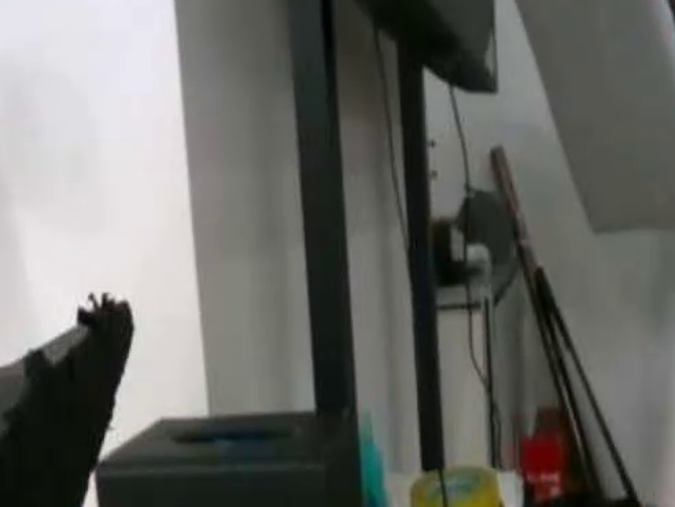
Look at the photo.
(1) How far away does the spot at (615,117) sit from the point where this was shot in metres?
Solution: 1.59 metres
(2) How far away does the spot at (168,57) sit from the point where this was shot in metres?
Solution: 0.71 metres
(3) How far away does the spot at (552,451) sit from the point where this was shot in metres?
Solution: 2.55 metres
(4) How far away does the spot at (489,205) sit from the point where this was shot in metres?
Solution: 2.47 metres
(5) How far away does the spot at (626,224) sit from the point where this was shot in metres?
Solution: 1.73 metres
(6) How far away does the spot at (332,374) sit from the point where this was shot in metres?
Solution: 0.79 metres
